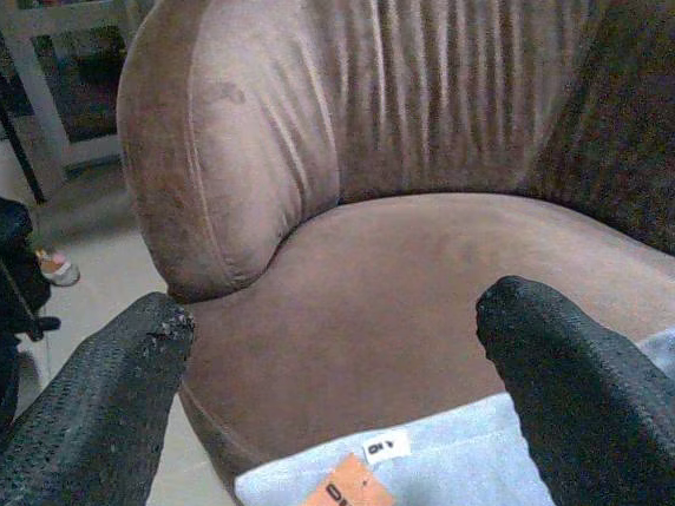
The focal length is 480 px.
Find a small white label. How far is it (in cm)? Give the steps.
Location: (390, 445)
Endpoints: (365, 451), (408, 440)
Size in pixels = sqrt((408 - 365)^2 + (451 - 440)^2) = 44 px
Physical size ≈ 2.6 cm
Depth = focal length * physical size / size in pixels = 480 * 2.6 / 44 = 28.4 cm
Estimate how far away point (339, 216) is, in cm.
77.3
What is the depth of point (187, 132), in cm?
52.0
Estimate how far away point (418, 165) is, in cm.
78.3
